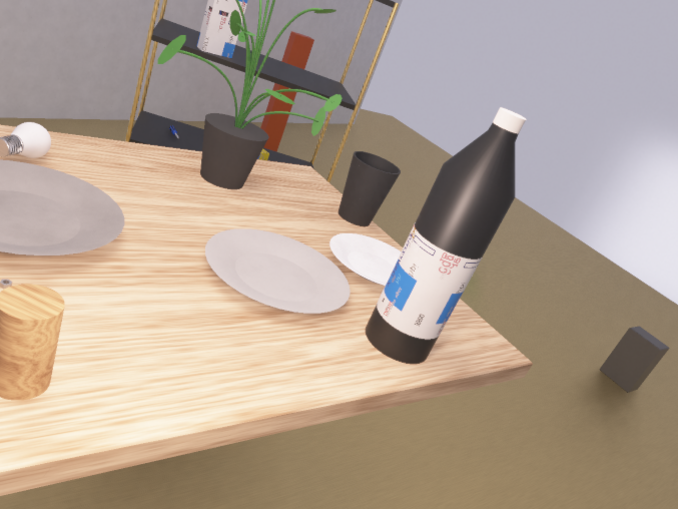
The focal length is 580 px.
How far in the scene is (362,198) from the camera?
1.018m

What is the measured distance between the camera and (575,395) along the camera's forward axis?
267.2 cm

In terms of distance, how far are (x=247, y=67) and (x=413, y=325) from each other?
0.496 metres

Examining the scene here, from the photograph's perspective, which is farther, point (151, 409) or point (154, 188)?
point (154, 188)

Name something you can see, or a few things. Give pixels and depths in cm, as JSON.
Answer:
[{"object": "bulb", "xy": [24, 141], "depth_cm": 77.9}, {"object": "bottle", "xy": [447, 242], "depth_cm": 64.0}, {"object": "cup", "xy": [367, 187], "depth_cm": 100.6}, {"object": "plate", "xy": [277, 271], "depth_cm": 78.5}]

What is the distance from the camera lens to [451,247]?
64.0 cm

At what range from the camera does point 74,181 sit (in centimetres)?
76.0

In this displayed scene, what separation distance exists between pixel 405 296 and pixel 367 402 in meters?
0.131

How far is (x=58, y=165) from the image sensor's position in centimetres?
82.6

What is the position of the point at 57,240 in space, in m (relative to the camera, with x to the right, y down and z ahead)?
(-0.318, -0.015, 0.659)

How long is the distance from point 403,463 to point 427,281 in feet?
4.477

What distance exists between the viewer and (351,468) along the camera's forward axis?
1756 mm

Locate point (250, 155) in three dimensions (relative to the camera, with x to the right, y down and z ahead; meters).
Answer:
(-0.143, -0.161, 0.951)

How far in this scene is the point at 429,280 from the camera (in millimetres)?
659

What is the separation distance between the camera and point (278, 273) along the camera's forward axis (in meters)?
0.781

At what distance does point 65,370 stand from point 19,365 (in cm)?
6.4

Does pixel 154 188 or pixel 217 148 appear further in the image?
pixel 217 148

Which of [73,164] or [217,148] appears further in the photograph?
[217,148]
